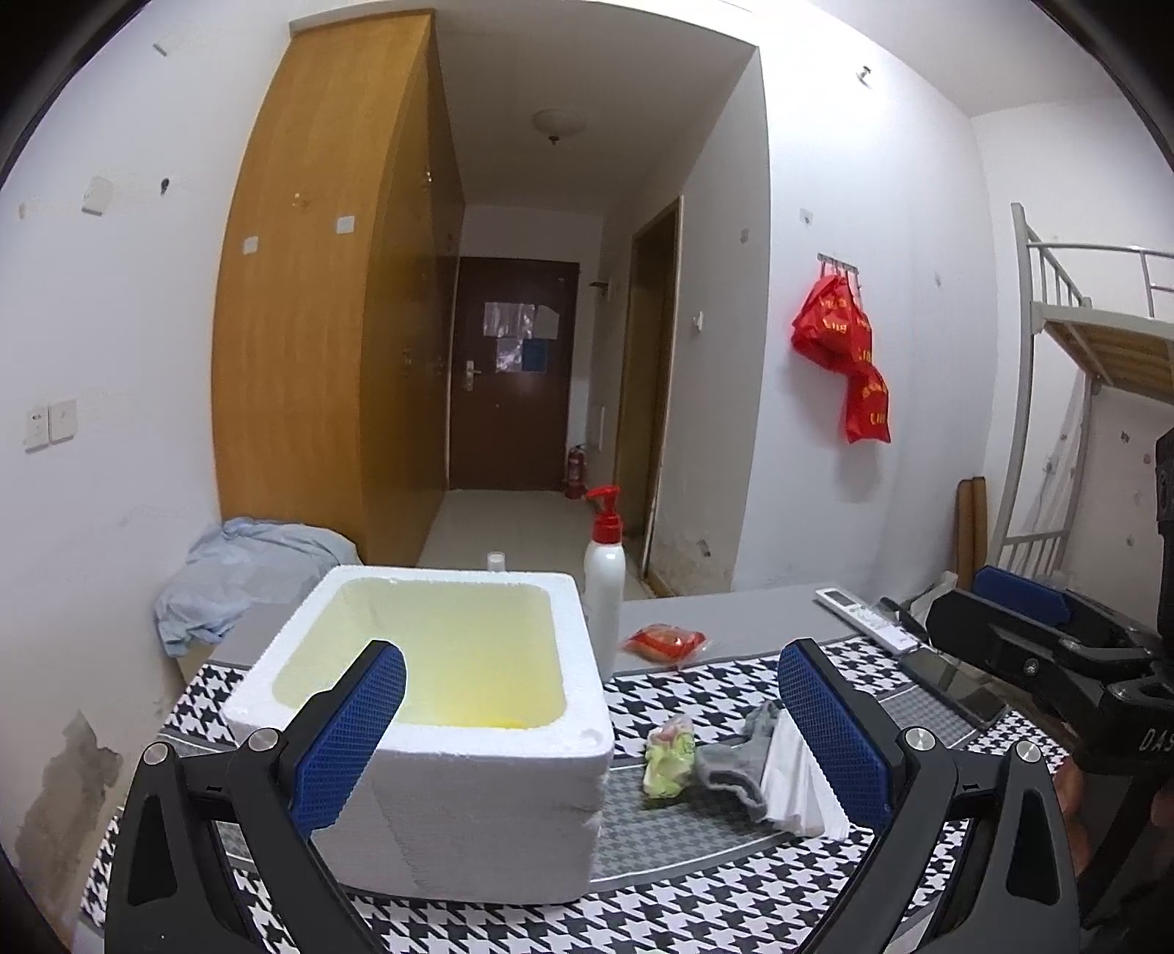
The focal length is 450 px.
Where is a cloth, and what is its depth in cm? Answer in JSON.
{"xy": [242, 564], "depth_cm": 103.5}
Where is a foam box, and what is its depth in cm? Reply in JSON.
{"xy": [478, 796], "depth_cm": 16.2}
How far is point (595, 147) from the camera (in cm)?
215.8
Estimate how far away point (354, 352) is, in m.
1.19
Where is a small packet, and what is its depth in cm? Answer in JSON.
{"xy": [662, 643], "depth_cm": 48.9}
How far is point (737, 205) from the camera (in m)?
1.39
